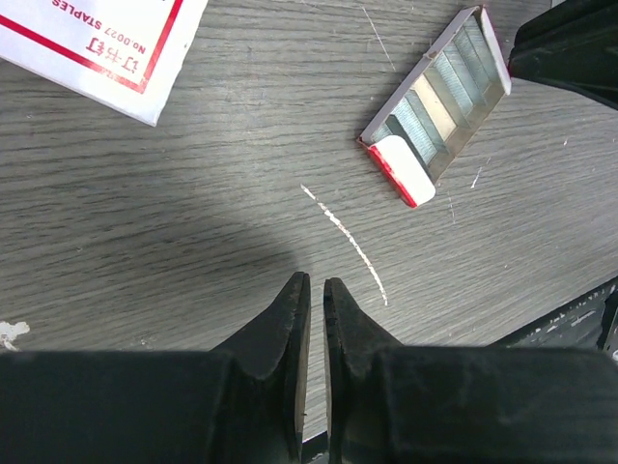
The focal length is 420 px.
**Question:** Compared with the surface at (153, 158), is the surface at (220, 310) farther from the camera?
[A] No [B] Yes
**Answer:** [B]

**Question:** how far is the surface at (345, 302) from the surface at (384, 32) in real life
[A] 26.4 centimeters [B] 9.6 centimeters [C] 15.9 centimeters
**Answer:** [B]

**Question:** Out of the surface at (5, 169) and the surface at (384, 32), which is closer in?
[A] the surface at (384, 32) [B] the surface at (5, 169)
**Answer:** [B]

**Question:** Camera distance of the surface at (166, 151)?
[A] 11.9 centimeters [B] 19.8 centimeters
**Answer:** [A]

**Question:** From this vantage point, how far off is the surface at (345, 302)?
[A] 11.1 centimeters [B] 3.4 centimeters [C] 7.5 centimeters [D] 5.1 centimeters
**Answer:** [A]

